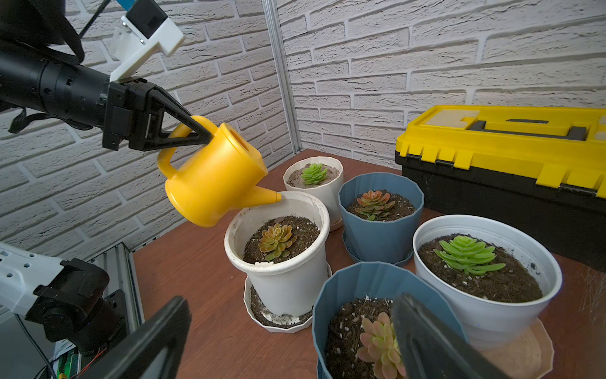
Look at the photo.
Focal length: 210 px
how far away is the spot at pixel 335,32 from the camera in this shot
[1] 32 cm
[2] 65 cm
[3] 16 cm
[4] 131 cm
[2]

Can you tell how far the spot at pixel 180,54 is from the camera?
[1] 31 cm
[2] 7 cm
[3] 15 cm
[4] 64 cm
[4]

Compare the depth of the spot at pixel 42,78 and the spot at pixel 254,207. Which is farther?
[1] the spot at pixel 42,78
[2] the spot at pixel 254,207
[2]

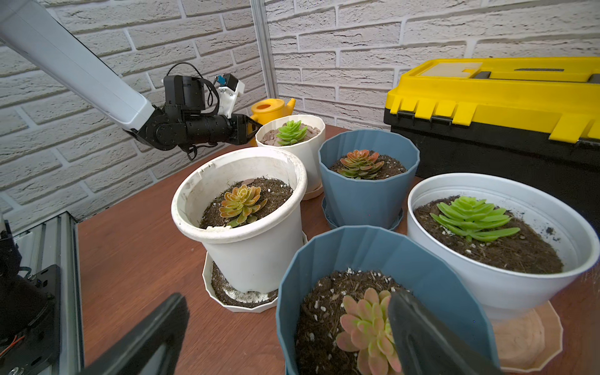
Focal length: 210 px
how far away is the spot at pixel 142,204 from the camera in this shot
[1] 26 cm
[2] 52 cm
[2]

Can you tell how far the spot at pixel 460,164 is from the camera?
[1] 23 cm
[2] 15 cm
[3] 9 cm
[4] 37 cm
[4]

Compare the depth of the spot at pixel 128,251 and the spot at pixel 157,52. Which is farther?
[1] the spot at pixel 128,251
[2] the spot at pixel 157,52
[2]

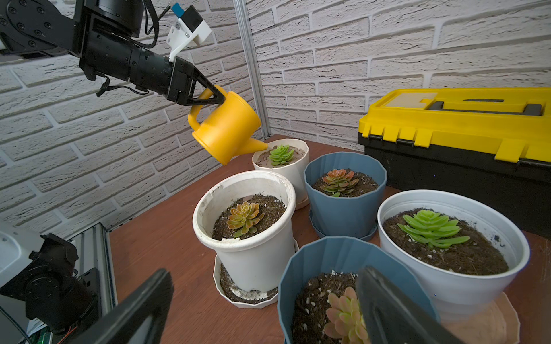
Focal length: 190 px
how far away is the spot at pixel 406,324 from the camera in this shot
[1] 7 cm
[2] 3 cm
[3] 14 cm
[1]

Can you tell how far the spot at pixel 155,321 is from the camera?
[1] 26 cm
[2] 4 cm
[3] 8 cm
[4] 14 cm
[3]

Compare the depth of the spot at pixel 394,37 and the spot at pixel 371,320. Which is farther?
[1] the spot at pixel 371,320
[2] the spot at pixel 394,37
[2]

